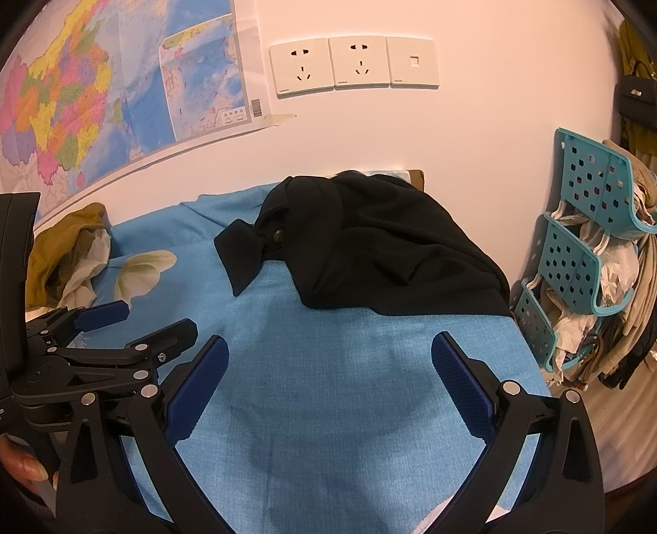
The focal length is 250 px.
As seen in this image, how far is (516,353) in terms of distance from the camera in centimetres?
15.9

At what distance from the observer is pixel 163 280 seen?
11.68 inches

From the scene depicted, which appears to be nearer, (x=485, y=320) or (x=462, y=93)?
(x=485, y=320)

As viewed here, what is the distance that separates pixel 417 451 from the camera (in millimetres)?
122

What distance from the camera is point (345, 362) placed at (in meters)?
0.18

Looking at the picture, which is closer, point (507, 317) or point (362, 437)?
point (362, 437)

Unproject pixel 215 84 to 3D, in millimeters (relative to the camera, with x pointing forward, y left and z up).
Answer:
(281, 168, 271)

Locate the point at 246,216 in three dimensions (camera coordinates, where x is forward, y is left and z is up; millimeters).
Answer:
(395, 133, 81)

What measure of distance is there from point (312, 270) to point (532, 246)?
61.6 centimetres

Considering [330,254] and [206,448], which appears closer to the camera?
[206,448]

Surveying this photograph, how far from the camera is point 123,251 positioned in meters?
0.41

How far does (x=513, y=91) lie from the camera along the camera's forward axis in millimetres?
290

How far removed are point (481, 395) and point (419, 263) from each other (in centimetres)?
16.9

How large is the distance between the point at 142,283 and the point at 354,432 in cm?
33.2

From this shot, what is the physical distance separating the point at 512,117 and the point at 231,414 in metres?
0.60

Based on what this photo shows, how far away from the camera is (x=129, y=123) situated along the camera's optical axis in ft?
0.93

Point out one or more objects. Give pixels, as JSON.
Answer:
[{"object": "teal perforated rack", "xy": [576, 263]}]

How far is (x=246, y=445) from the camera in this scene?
0.14 metres
